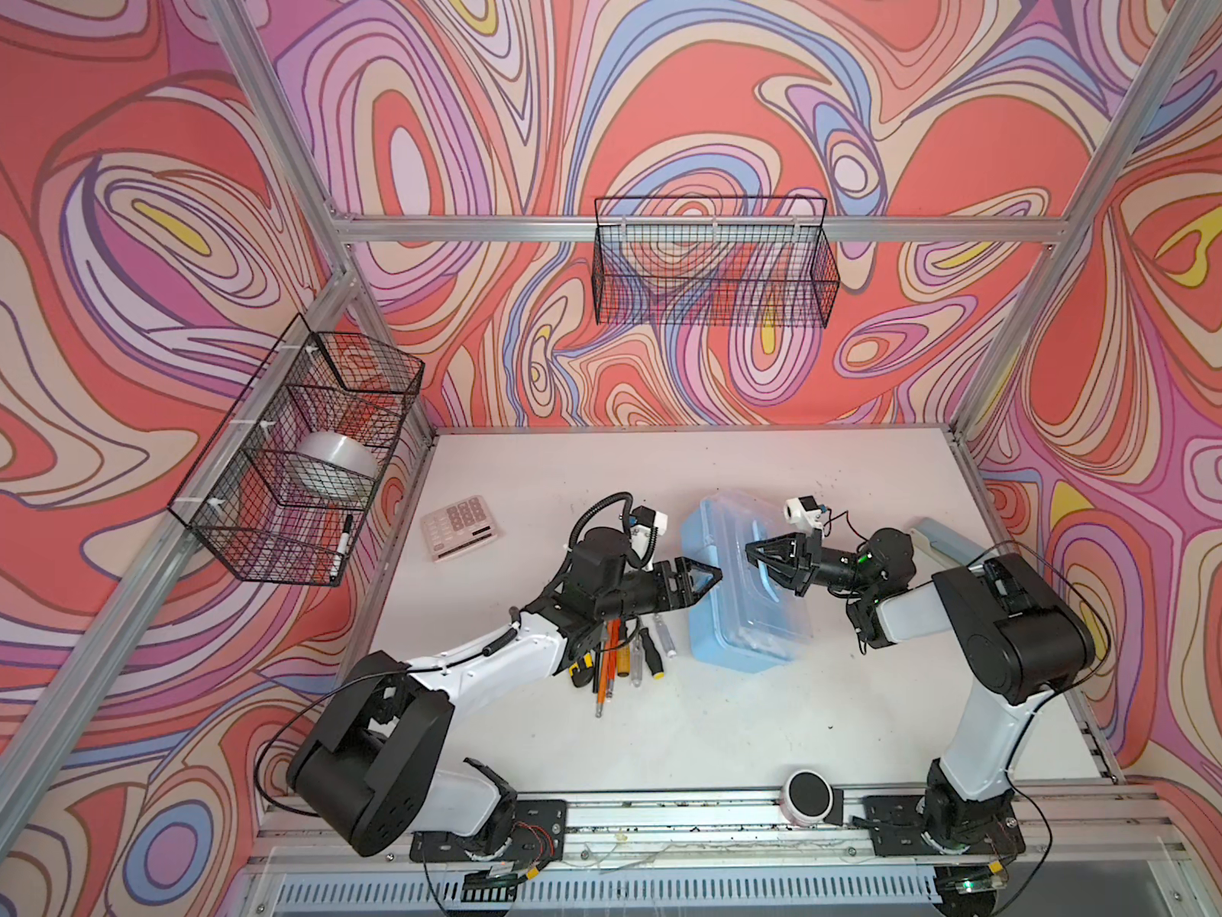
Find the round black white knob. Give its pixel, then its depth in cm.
(806, 799), 72.7 cm
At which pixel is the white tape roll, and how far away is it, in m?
(340, 470), 0.713 m
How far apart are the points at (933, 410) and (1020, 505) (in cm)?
29.4
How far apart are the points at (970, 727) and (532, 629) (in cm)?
48.8
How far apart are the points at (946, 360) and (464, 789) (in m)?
1.128
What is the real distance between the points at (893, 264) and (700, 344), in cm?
37.8
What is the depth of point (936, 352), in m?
1.143
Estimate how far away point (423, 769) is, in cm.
44.6
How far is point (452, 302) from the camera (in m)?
1.044
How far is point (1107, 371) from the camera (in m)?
0.858
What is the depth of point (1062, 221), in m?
0.918
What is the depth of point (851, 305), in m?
1.056
